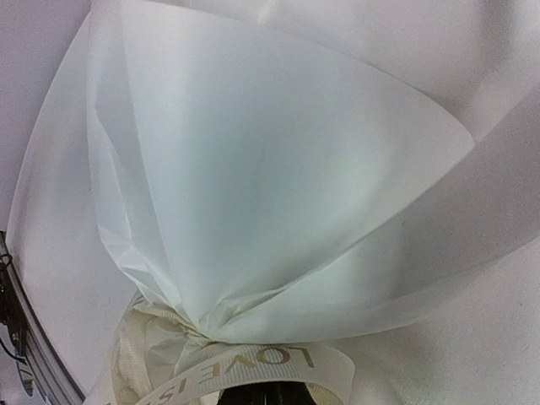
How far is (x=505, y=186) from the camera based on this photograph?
0.102 metres

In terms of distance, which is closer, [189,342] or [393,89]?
[189,342]

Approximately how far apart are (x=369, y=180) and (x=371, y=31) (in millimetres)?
93

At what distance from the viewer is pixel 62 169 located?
12.21 inches

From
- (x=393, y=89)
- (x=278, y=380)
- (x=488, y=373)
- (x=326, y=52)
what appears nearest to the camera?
(x=278, y=380)

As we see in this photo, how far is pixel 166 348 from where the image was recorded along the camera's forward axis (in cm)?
10.4

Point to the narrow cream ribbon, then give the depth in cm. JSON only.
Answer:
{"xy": [245, 367], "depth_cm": 7.2}

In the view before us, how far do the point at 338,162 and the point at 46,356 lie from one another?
1.306 feet

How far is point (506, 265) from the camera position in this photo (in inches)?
3.80

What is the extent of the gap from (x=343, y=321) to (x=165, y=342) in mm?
83

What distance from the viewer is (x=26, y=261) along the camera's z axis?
34.3 cm

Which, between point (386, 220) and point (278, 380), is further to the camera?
point (386, 220)

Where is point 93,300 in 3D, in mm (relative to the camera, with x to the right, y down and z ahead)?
(-159, 91, 229)

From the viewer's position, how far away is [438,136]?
0.123m

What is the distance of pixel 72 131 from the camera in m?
0.314

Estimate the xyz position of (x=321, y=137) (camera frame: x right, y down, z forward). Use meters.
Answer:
(0.031, -0.036, 0.154)

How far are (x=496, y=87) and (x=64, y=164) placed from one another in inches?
16.61

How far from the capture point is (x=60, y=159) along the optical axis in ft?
1.048
